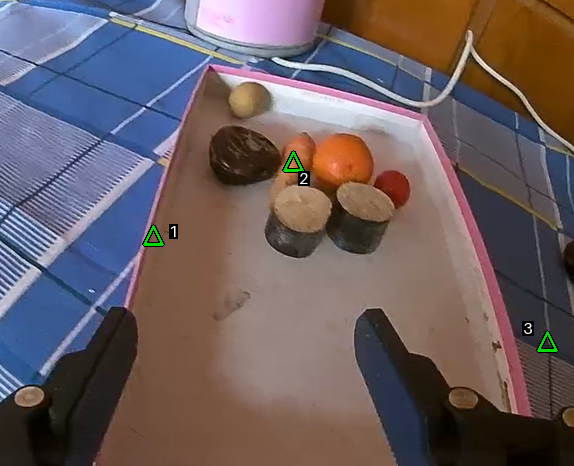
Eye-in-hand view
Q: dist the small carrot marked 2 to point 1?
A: My estimate is 10.8 cm.
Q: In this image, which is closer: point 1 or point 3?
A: Going with point 1.
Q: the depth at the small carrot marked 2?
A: Maybe 25.7 cm.
